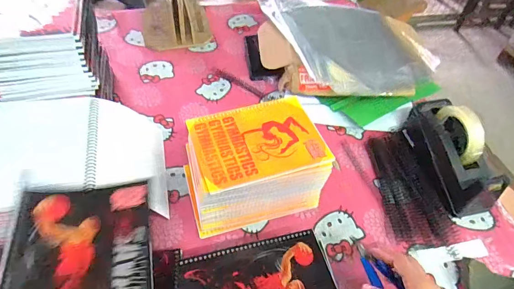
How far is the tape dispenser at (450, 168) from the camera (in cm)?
62.1
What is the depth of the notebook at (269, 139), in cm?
56.1
